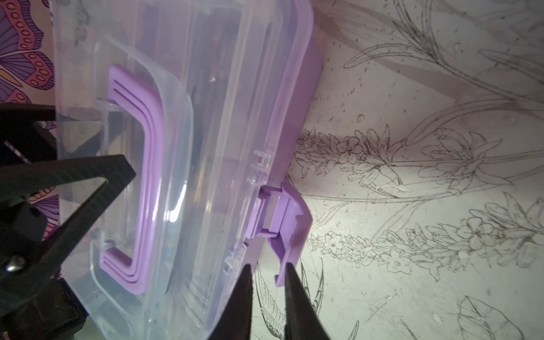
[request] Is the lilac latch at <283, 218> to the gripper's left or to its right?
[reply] Right
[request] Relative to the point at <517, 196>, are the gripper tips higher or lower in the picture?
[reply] Lower
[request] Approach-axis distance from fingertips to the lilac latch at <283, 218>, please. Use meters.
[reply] 0.046 m
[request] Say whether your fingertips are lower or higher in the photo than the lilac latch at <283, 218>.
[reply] Lower
